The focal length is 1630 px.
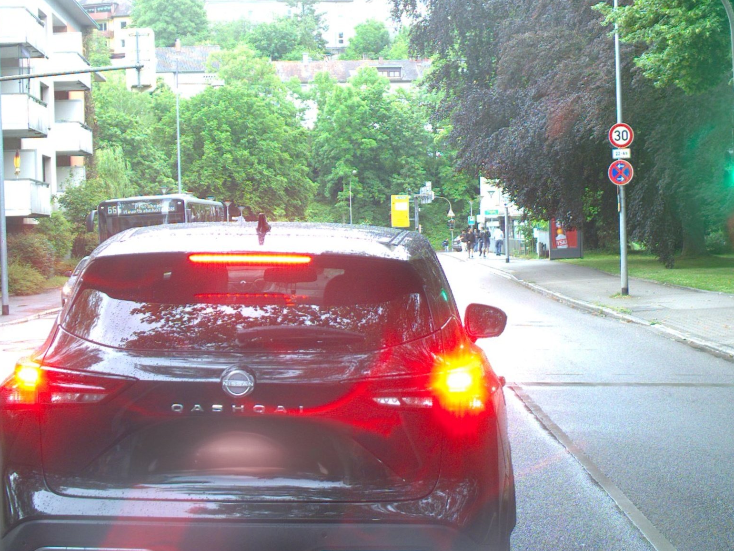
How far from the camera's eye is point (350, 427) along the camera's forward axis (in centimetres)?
521

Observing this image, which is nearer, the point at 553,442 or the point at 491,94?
the point at 553,442

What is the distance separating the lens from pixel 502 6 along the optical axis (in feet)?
208

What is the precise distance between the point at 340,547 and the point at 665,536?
3.94 meters

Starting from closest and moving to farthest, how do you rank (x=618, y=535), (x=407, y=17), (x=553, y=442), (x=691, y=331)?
1. (x=618, y=535)
2. (x=553, y=442)
3. (x=691, y=331)
4. (x=407, y=17)

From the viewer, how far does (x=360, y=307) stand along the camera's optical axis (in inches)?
212

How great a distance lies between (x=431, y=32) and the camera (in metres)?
65.3

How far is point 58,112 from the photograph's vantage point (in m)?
55.9

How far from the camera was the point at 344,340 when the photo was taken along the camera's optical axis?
17.3 ft

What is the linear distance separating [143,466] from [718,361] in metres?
16.8

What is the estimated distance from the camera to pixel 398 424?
202 inches

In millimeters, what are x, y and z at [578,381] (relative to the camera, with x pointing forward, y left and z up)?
(18611, -2417, -1195)

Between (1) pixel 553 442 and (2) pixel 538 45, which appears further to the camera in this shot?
(2) pixel 538 45

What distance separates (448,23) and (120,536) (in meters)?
59.0

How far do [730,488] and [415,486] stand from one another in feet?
18.6

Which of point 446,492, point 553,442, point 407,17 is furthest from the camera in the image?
point 407,17

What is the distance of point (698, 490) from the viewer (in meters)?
10.3

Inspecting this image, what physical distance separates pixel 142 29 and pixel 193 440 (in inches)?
1227

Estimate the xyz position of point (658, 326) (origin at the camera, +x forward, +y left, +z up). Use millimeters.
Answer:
(28126, -5025, -874)

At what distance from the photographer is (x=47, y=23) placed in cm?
5410

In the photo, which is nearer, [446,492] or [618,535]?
[446,492]

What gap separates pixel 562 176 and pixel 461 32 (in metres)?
6.78

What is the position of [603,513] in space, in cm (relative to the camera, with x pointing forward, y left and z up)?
(934, -135, -135)
